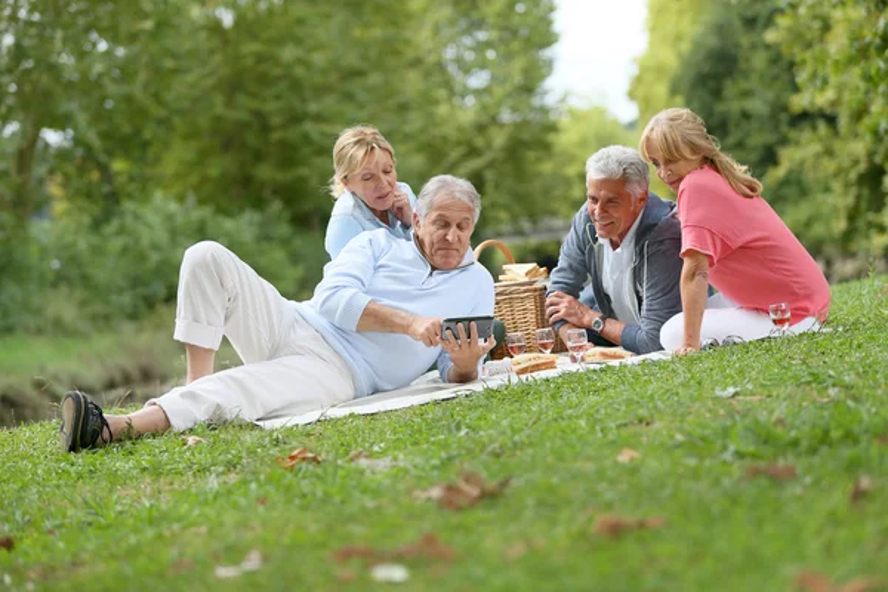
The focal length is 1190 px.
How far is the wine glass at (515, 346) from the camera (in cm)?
735.9
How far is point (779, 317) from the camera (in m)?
7.070
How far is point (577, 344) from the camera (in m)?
7.170
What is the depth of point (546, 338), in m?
7.449
